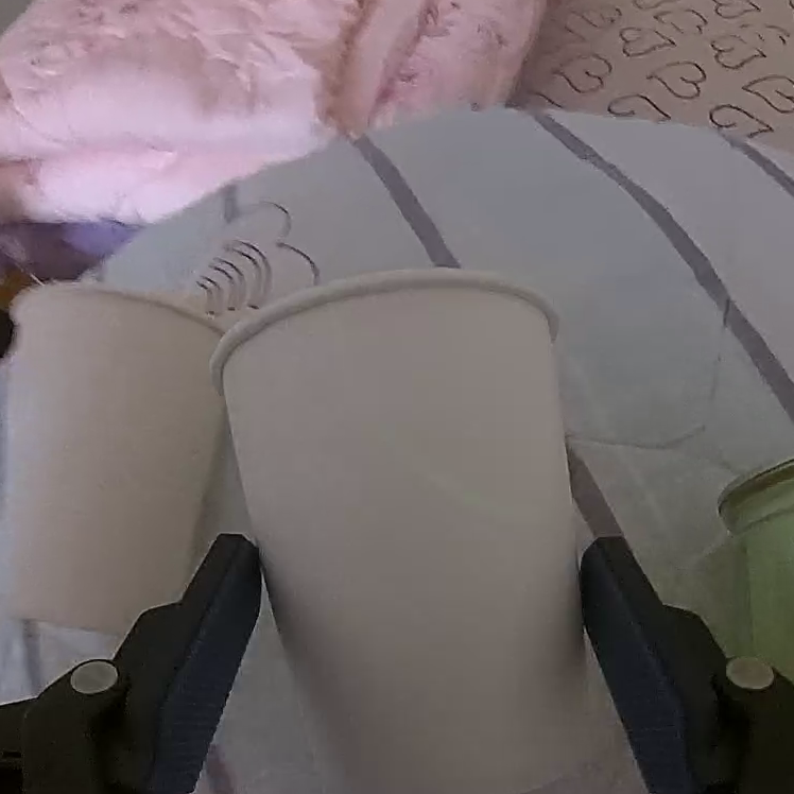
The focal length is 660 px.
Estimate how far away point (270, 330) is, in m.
0.11
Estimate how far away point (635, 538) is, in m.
0.16
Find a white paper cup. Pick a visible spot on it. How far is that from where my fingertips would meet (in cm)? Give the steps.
Where the fingertips would meet: pixel (421, 565), depth ~ 12.9 cm
White paper cup: pixel (396, 426), depth ~ 10.0 cm
Forward = object depth - fingertip depth = 10.0 - 12.9 = -2.9 cm
Right of the fingertips ~ -0.4 cm
Down from the fingertips ~ -3.0 cm
Straight-line distance = sqrt(forward**2 + right**2 + down**2) = sqrt((-2.9)**2 + (-0.4)**2 + (-3.0)**2) = 4.2 cm
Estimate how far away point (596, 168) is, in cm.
22.2
